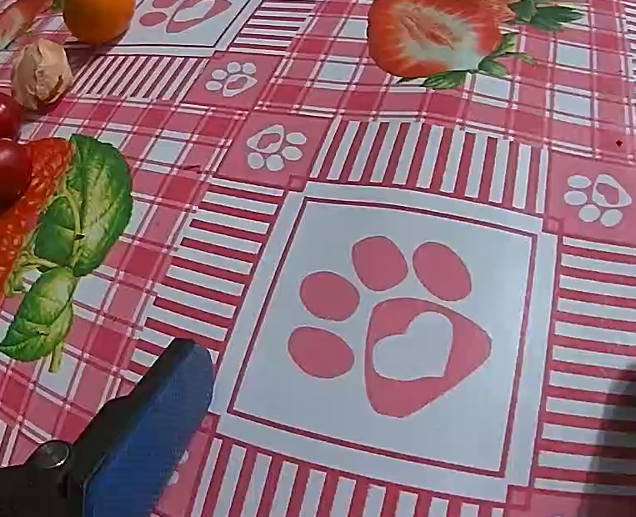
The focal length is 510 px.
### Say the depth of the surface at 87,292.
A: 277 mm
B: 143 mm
B

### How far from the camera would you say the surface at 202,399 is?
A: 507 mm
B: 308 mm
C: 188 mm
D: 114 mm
D

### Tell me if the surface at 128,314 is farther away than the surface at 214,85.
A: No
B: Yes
A

